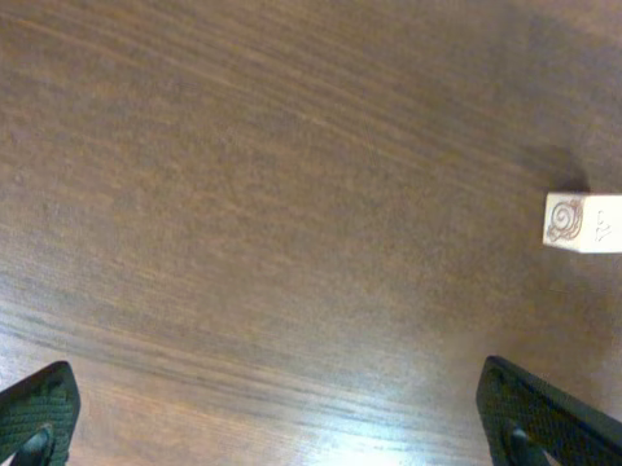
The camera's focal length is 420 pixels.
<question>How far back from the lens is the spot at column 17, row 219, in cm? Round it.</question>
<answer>21 cm.</answer>
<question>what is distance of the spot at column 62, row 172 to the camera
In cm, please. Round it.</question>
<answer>21 cm.</answer>
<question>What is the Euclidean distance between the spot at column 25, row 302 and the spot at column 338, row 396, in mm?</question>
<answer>188 mm.</answer>
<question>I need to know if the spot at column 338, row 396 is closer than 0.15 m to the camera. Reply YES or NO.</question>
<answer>NO.</answer>
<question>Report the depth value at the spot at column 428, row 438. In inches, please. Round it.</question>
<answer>11 in.</answer>
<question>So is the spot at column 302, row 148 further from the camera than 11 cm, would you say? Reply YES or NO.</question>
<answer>YES.</answer>
